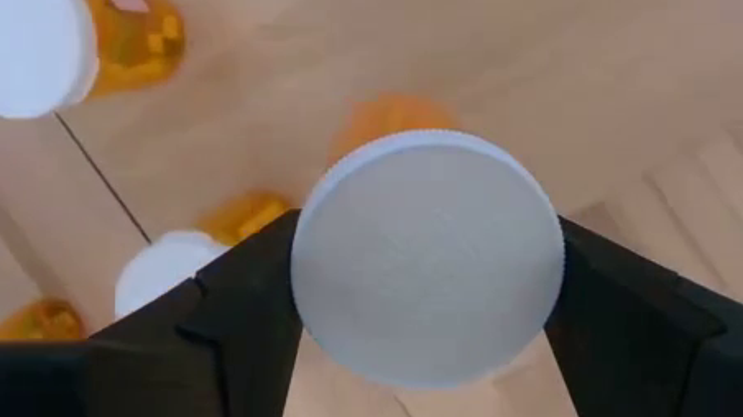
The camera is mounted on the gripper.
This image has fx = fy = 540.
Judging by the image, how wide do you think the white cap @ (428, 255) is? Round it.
About 0.04 metres across.
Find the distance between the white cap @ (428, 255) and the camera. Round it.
About 0.09 metres from the camera.
